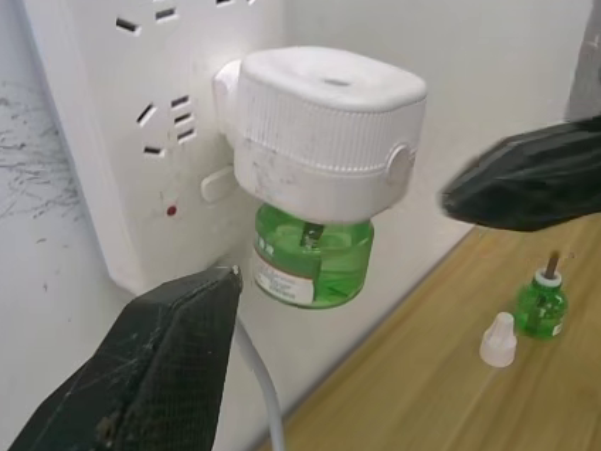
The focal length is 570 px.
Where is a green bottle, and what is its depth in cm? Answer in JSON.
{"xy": [308, 264], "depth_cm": 19.8}
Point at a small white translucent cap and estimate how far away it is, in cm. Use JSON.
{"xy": [499, 342], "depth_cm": 41.6}
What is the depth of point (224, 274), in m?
0.10
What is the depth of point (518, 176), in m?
0.17
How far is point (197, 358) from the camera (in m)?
0.08
